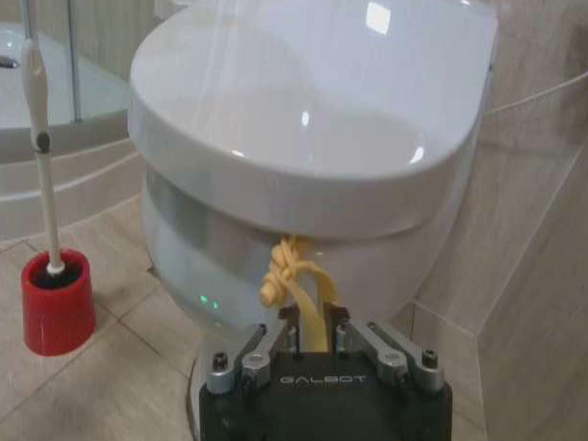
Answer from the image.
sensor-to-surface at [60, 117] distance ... 75.4cm.
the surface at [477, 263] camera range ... 75.0cm.
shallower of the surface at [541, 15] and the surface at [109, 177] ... The surface at [541, 15].
